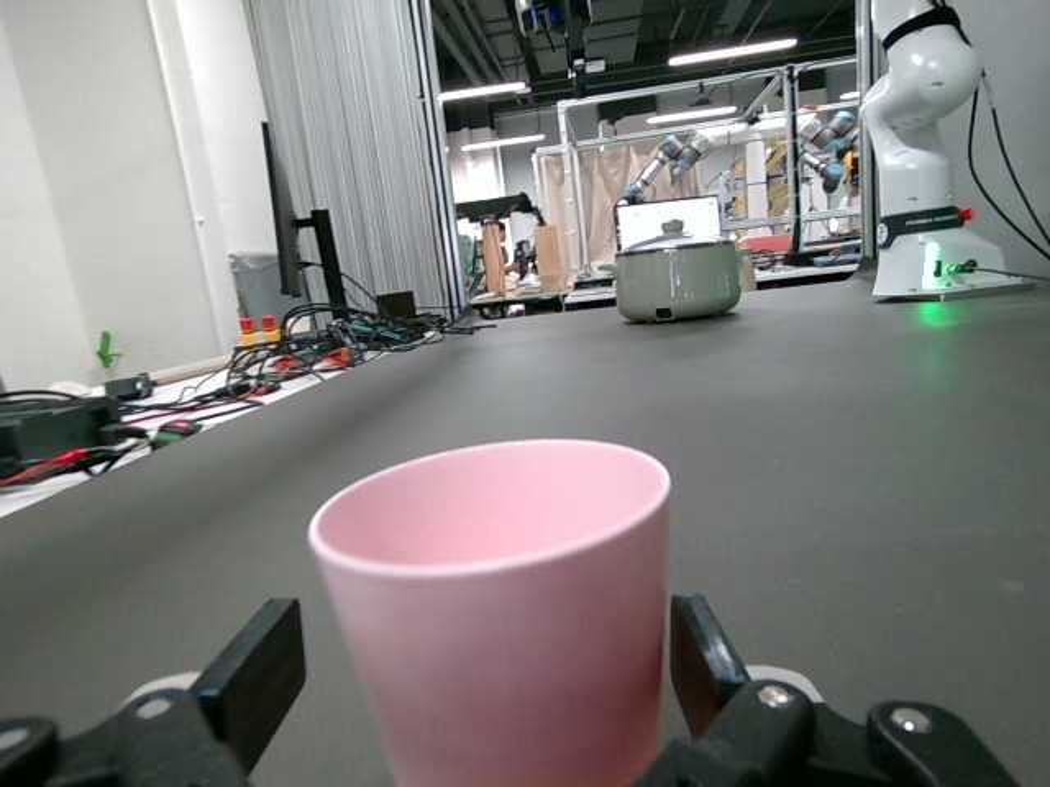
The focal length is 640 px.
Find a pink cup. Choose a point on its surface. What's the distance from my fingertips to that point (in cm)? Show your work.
Where the fingertips would meet: pixel (490, 640), depth: about 16.4 cm
Pink cup: pixel (494, 573), depth: about 10.3 cm
Ahead = object depth - fingertip depth = 10.3 - 16.4 = -6.1 cm
Right of the fingertips: about 0.5 cm
Down from the fingertips: about -3.4 cm
Total distance = sqrt(ahead^2 + right^2 + down^2) = sqrt((-6.1)^2 + 0.5^2 + (-3.4)^2) = 7.0 cm
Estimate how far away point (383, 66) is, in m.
2.867
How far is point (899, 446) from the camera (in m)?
0.376
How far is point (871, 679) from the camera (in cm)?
18.3
